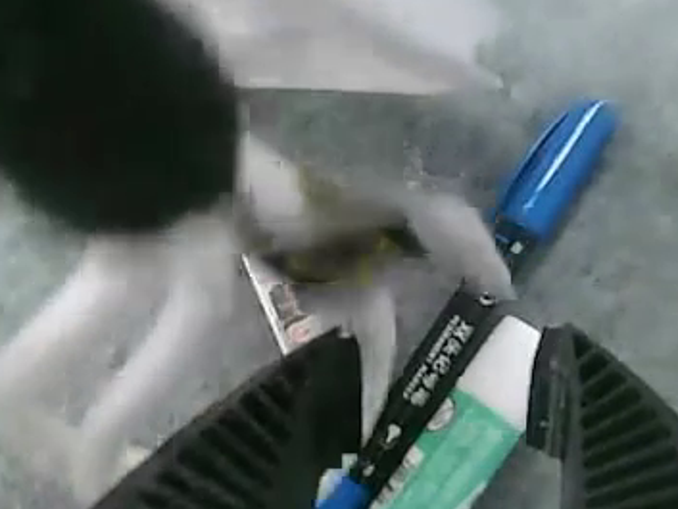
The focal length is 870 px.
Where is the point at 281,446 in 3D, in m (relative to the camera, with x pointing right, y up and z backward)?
(-0.007, -0.023, -0.108)

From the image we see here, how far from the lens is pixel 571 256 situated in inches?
8.49

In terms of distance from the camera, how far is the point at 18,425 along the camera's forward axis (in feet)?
0.759

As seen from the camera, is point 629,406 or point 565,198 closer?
point 629,406

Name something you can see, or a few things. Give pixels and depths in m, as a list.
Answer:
- white-and-green tube (429, 494): 0.196 m
- blue pen (561, 168): 0.213 m

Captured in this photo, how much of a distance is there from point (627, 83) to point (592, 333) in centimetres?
6.6

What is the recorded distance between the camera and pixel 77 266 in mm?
237

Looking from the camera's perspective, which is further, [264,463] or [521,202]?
[521,202]

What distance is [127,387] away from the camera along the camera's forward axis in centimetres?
22.8

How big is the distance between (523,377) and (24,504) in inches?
5.03

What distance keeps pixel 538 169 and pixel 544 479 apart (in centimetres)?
7.5

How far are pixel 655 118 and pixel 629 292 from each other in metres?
0.046

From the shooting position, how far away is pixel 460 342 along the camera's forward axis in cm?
20.9

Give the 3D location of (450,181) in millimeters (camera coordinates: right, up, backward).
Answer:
(29, 19, -225)

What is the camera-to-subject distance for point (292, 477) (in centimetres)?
10.8

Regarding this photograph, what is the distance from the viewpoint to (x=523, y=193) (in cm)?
21.3

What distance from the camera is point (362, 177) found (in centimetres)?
22.8
